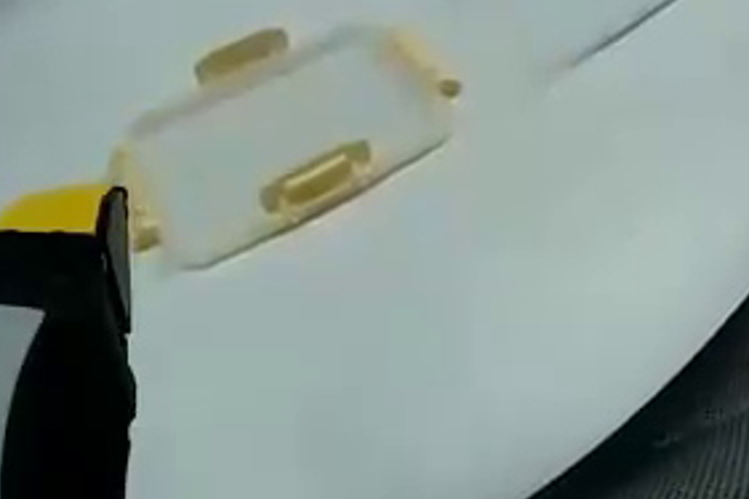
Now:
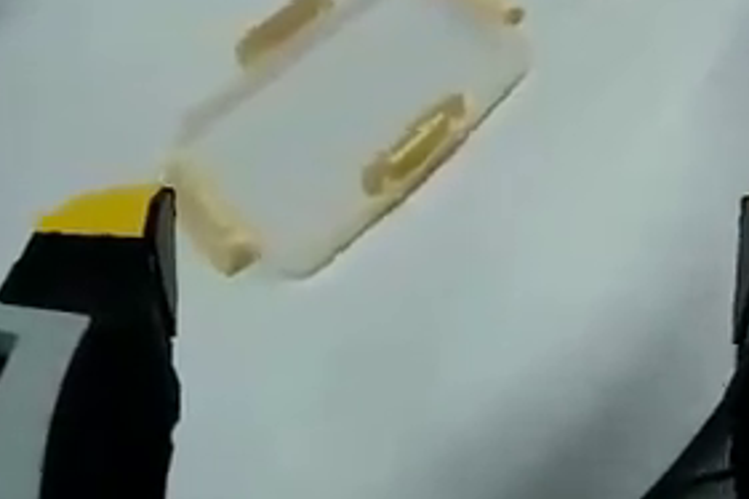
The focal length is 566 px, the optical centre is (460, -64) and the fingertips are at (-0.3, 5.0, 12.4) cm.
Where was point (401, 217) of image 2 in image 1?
[293, 238]
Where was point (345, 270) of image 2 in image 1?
[231, 271]
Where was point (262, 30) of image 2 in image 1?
[220, 55]
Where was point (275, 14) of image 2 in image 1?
[233, 43]
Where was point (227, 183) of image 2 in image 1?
[156, 179]
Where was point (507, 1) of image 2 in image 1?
[443, 74]
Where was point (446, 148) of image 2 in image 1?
[352, 188]
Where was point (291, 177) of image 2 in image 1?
[211, 184]
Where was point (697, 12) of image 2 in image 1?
[636, 112]
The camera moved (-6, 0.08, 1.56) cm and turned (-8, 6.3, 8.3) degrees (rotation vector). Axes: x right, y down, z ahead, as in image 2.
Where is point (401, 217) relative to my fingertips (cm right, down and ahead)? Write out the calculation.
Match in image 1: (293, 238)
Lens distortion: too large to triangulate
Depth by eye ≈ 22.6 cm
Right of the camera ≈ -2.6 cm
Down from the camera ≈ 12.4 cm
From the fingertips = (right, down, depth) - fingertips = (-2.6, 12.4, 22.6) - (-0.3, 5.0, 12.4) = (-2.3, 7.4, 10.2) cm
Between the fingers? no
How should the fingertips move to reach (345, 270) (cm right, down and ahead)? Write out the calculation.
Match in image 1: (231, 271)
Lens distortion: too large to triangulate
Depth by eye ≈ 20.7 cm
Right of the camera ≈ -4.9 cm
Down from the camera ≈ 14.2 cm
From the fingertips = (right, down, depth) - fingertips = (-4.9, 14.2, 20.7) - (-0.3, 5.0, 12.4) = (-4.6, 9.2, 8.3) cm
Between the fingers? no
